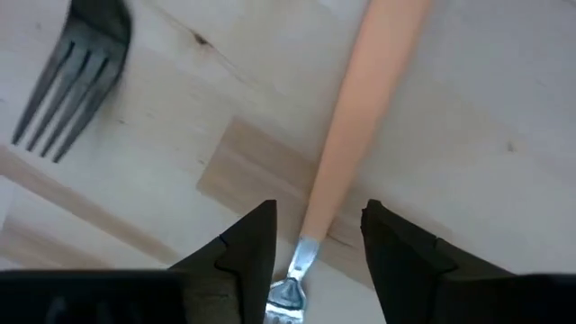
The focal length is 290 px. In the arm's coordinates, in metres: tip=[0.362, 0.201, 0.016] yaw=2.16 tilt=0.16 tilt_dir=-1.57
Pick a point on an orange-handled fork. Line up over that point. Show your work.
Orange-handled fork: at (361, 117)
Spot straight below the gripper: (319, 202)
Error right in the picture ≈ 0.014 m
Error up in the picture ≈ 0.035 m
Picture right, in the arm's axes = (cos(yaw), sin(yaw)) = (cos(2.16), sin(2.16)) = (-0.556, 0.831)
Picture up, in the arm's axes = (-sin(yaw), cos(yaw)) = (-0.831, -0.556)
Move = error right × picture right + error up × picture up = 0.014 × (-0.556, 0.831) + 0.035 × (-0.831, -0.556) = (-0.037, -0.008) m
New position = tip + move = (0.362, 0.201) + (-0.037, -0.008) = (0.325, 0.193) m
Length of the move = √((-0.037)² + (-0.008)²) = 0.038 m
Lined up before the move (within 0.02 m)? 0.038 ≥ 0.02, so no
